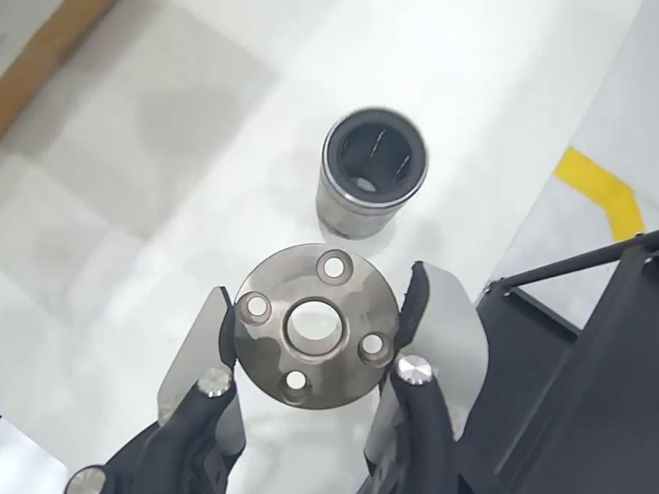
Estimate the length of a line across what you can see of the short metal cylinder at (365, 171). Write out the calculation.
Real size ≈ 4.9 cm
Opposite edges: (328, 136), (401, 205)
Size in the image = √((401 - 328)² + (205 - 136)²) = 100 px
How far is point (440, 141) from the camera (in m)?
0.24
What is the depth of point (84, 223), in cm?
23.9
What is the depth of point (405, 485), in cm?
6.5
